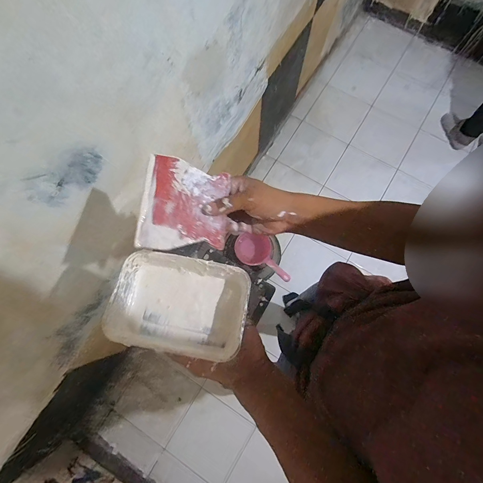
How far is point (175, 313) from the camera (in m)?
0.325
